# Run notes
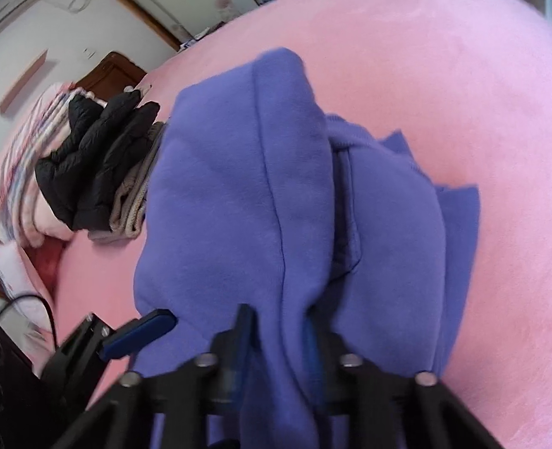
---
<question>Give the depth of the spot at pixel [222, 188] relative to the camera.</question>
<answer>144 millimetres</answer>
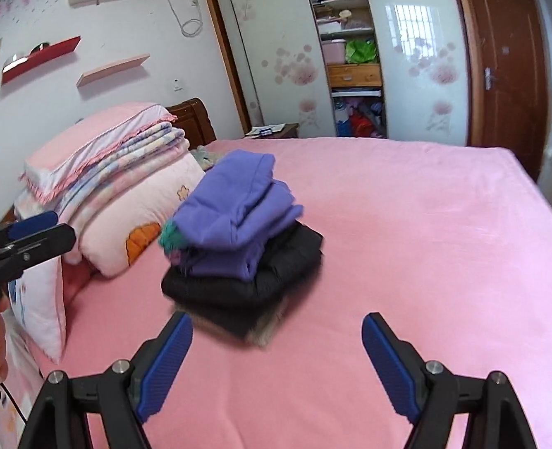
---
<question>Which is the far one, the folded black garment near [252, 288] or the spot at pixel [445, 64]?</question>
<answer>the spot at pixel [445, 64]</answer>
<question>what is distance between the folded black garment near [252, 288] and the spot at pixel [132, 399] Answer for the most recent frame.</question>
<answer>370 millimetres</answer>
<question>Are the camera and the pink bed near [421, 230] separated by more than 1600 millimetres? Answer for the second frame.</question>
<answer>no</answer>
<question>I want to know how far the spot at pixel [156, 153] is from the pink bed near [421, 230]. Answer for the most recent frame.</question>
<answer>956 millimetres</answer>
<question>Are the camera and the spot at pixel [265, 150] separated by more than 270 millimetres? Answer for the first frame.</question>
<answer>no</answer>
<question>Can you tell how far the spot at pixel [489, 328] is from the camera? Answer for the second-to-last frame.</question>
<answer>123 millimetres</answer>
